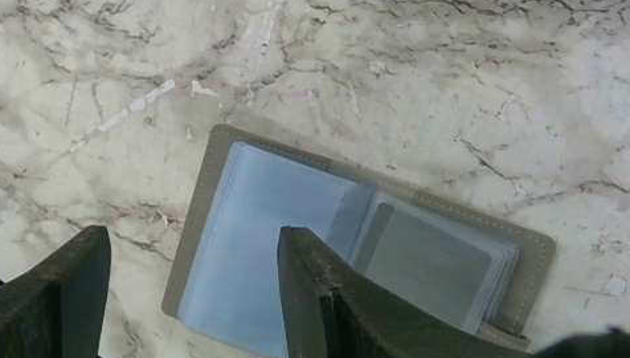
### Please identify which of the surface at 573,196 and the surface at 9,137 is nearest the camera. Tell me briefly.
The surface at 573,196 is nearer the lens.

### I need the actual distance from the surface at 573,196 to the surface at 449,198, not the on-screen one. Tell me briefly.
I get 4.7 centimetres.

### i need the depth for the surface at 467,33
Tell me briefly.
Maybe 25.9 centimetres.

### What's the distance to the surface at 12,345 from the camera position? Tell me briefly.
The surface at 12,345 sits about 7.1 centimetres away.

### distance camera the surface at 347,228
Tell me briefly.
Roughly 26.7 centimetres.

